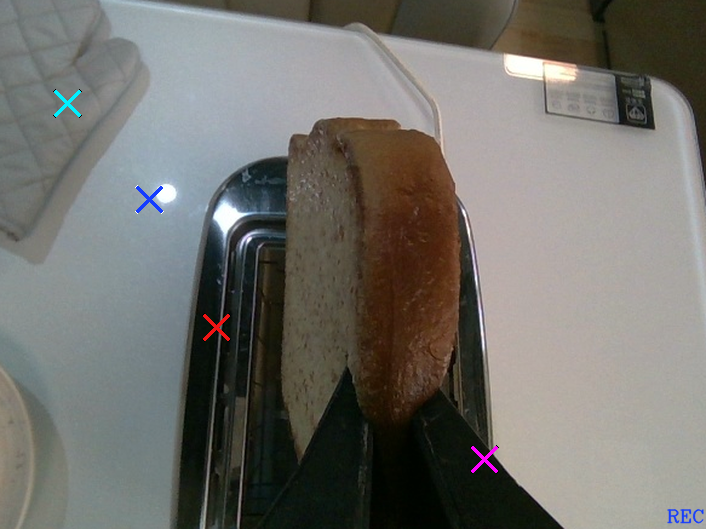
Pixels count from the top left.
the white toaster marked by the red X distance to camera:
244 mm.
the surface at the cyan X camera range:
444 mm.
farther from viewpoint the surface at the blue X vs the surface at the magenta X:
The surface at the blue X.
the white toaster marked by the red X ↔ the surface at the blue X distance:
267 mm.
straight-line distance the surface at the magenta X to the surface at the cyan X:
505 mm.
